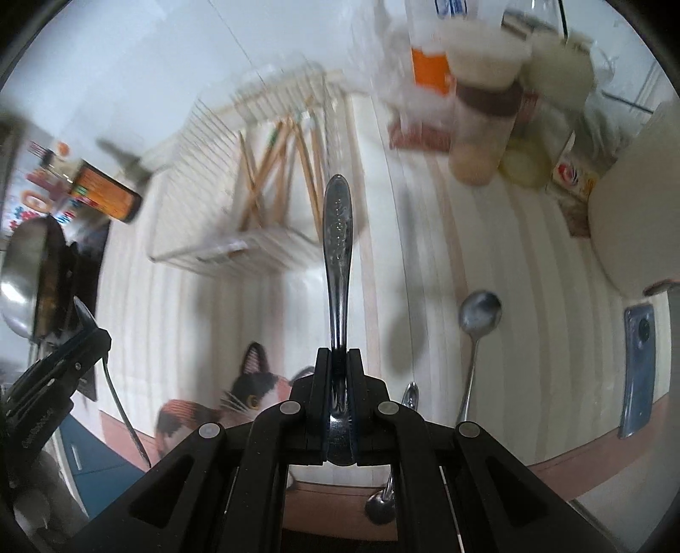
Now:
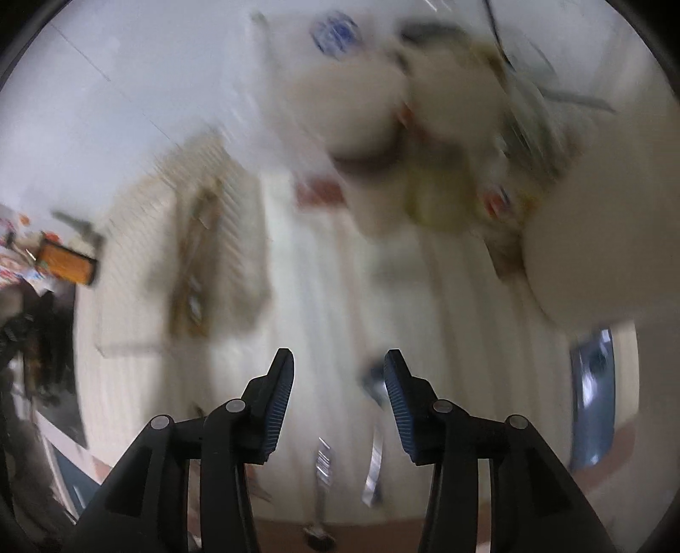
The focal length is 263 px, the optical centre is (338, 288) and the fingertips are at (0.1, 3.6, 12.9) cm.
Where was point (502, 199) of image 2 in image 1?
[570, 170]
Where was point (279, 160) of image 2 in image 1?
[393, 95]
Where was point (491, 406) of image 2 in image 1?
[567, 355]
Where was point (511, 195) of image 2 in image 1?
[577, 168]
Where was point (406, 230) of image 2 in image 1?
[497, 182]
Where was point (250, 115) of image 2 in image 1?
[373, 48]
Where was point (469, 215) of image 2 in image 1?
[548, 178]
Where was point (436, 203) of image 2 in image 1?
[528, 160]
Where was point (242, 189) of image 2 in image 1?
[332, 124]
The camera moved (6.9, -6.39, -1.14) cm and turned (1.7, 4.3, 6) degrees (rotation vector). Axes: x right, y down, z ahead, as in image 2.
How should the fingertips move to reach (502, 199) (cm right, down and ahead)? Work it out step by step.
Match in image 1: (570, 170)
Lens distortion: too large to triangulate
Estimated depth: about 22.4 cm
Right of the camera: about 17.0 cm
Down from the camera: about -9.2 cm
Offset = (right, down, depth) - fingertips = (17.0, -9.2, 22.4) - (0.1, 3.6, 12.9) = (16.9, -12.8, 9.5) cm
Between the fingers? no
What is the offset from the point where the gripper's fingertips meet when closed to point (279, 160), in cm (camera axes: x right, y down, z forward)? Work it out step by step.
Match in image 1: (393, 95)
Lens distortion: too large to triangulate
Estimated depth: about 20.5 cm
Right of the camera: about -5.1 cm
Down from the camera: about -11.1 cm
Offset = (right, down, depth) - fingertips = (-5.1, -11.1, 20.5) - (0.1, 3.6, 12.9) = (-5.2, -14.7, 7.6) cm
Between the fingers? no
